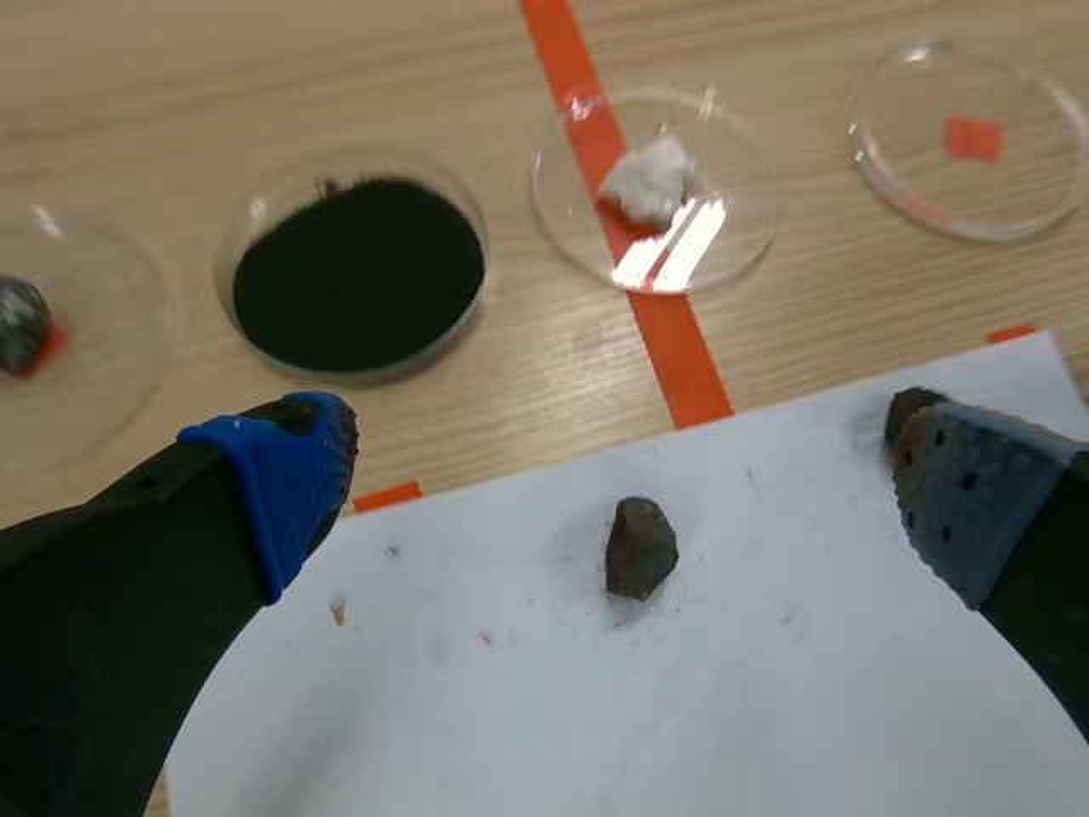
> Determine the vector, in millimetres, from the camera's origin to the small dark rock, with components along x forward, y left, z up.
[179, -24, -34]
